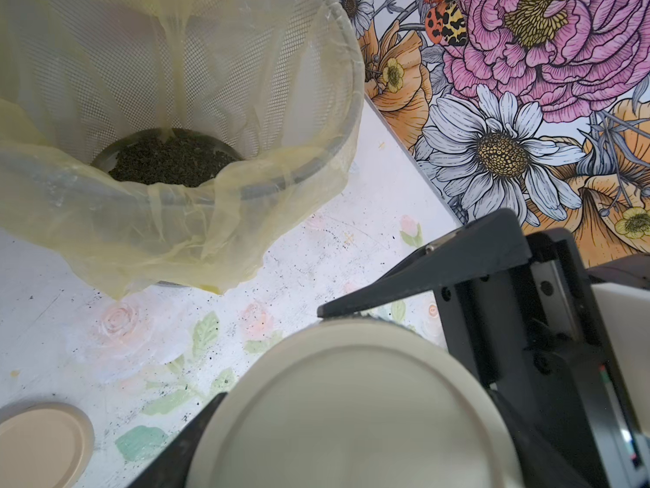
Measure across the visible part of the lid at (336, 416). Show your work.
Actual size ≈ 7.1 cm
Endpoints: (213, 416), (500, 416)
Size in pixels = 500 − 213 = 287 px
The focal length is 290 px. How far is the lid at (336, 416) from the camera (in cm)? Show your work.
Depth = focal length × actual size / size in pixels = 290 × 7.1 / 287 = 7.2 cm
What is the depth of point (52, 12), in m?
0.226
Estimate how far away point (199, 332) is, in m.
0.364
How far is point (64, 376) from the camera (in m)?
0.299
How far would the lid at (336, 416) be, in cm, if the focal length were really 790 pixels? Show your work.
Depth = focal length × actual size / size in pixels = 790 × 7.1 / 287 = 19.5 cm
